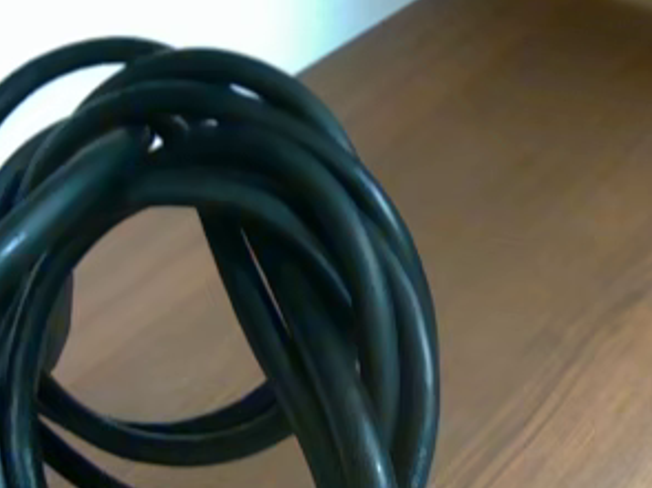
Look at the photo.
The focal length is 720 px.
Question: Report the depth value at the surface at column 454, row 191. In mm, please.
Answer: 617 millimetres

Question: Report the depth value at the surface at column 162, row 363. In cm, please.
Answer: 51.0 centimetres

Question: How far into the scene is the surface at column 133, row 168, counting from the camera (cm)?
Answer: 10.7 centimetres

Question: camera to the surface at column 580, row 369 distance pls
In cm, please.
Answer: 47.5 centimetres

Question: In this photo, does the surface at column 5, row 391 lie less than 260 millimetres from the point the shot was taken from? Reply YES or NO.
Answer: YES

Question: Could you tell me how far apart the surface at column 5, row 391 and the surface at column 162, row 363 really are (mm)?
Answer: 406 millimetres

